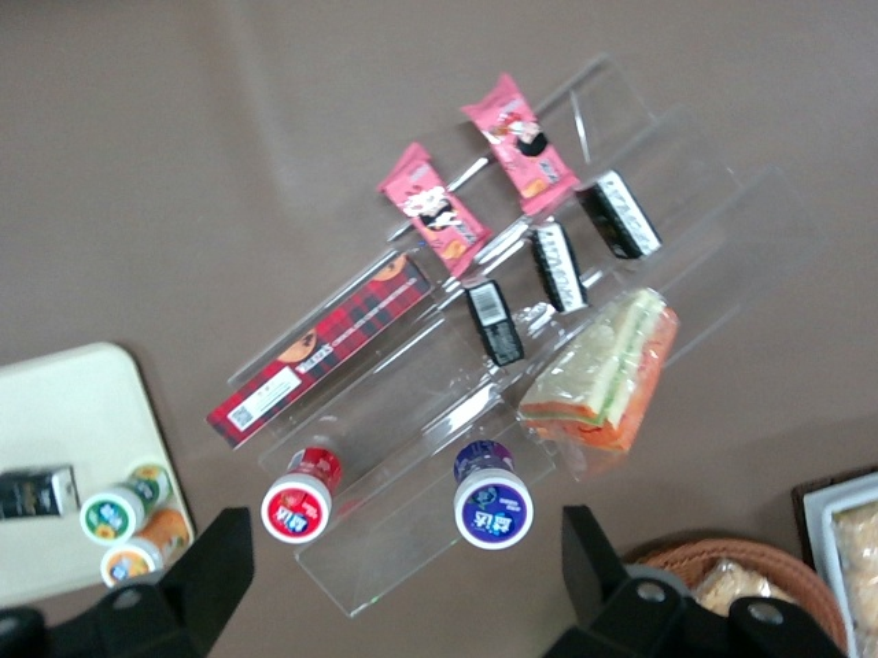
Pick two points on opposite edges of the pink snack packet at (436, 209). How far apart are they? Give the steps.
Physical size ~ 11.5 cm
Edge pixels: (396, 163), (475, 254)
Apparent size = sqrt((475 - 396)**2 + (254 - 163)**2) = 121 px
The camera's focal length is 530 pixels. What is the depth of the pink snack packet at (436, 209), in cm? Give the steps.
Depth = focal length * physical size / apparent size = 530 * 11.5 / 121 = 50.4 cm
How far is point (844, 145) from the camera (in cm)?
55.8
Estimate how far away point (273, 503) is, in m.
0.435
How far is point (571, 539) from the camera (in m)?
0.124
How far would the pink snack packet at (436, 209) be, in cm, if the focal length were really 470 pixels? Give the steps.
Depth = focal length * physical size / apparent size = 470 * 11.5 / 121 = 44.7 cm
